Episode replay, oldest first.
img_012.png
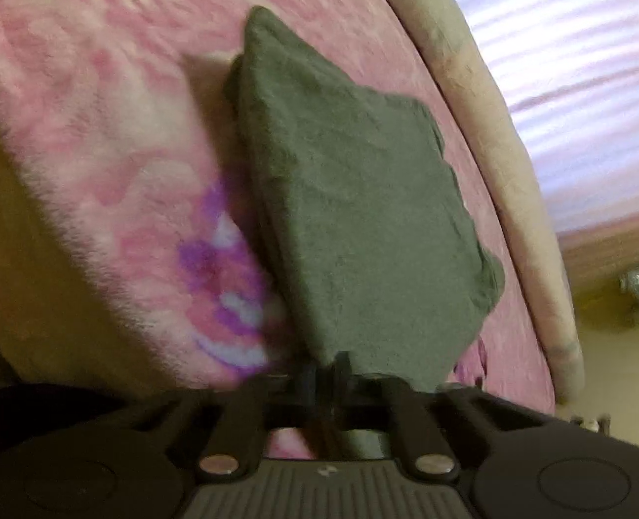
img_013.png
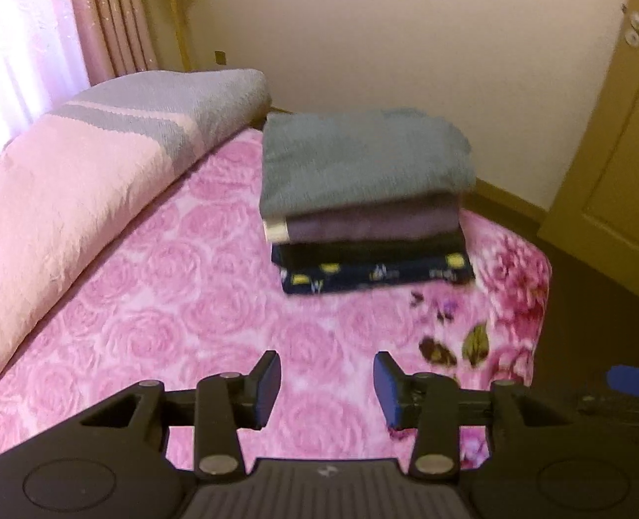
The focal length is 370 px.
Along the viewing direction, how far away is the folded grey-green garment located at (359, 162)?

From the lens, the folded grey-green garment located at (359, 162) is about 0.505 meters away.

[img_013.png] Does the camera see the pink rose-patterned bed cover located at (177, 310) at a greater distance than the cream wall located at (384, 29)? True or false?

false

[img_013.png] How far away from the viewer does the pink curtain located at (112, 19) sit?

The camera sees the pink curtain located at (112, 19) at a depth of 1.288 meters.

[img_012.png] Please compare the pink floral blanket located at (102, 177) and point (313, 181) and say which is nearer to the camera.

The nearer to the camera, of the pink floral blanket located at (102, 177) and point (313, 181), is the pink floral blanket located at (102, 177).

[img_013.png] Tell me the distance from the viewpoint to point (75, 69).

The camera's distance to point (75, 69) comes out to 1.284 meters.

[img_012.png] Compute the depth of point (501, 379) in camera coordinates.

Point (501, 379) sits 0.471 meters from the camera.

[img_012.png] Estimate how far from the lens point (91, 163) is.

Seen from the camera, point (91, 163) lies at a depth of 0.105 meters.

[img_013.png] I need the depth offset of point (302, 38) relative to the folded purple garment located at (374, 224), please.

The front-to-back separation from the folded purple garment located at (374, 224) back to point (302, 38) is 1.034 meters.

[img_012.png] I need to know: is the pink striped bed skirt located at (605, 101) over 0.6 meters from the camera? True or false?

true

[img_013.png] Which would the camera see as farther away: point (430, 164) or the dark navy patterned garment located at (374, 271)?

As for point (430, 164) and the dark navy patterned garment located at (374, 271), the farther away is the dark navy patterned garment located at (374, 271).

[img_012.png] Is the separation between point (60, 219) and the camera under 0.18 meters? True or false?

true

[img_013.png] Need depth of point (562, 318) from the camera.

From the lens, point (562, 318) is about 1.124 meters away.

